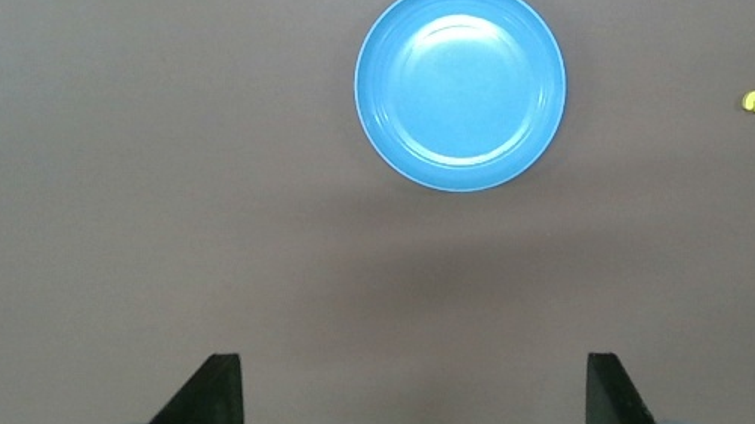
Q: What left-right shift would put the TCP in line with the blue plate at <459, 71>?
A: Close to 1.6 centimeters right.
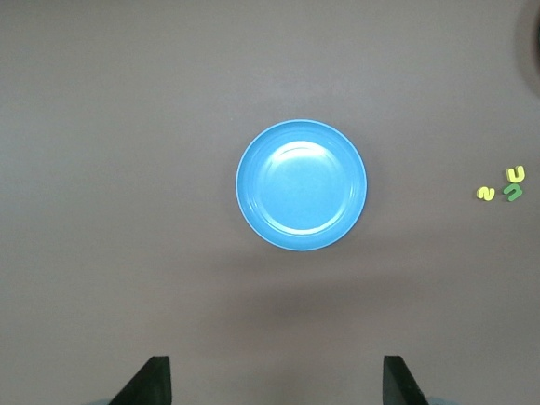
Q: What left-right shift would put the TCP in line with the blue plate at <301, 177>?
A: Close to 1.0 centimeters right.
